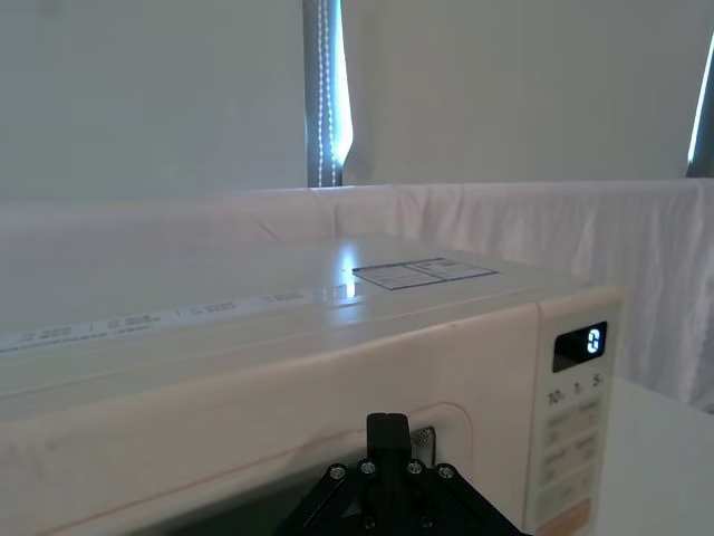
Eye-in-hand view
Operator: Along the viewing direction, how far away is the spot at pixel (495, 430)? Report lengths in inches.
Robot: 9.5 in
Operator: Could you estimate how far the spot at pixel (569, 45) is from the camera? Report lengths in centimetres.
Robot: 100.4 cm
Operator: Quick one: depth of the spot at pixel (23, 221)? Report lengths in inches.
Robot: 15.4 in
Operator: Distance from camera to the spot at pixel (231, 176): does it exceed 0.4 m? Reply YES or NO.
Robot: YES
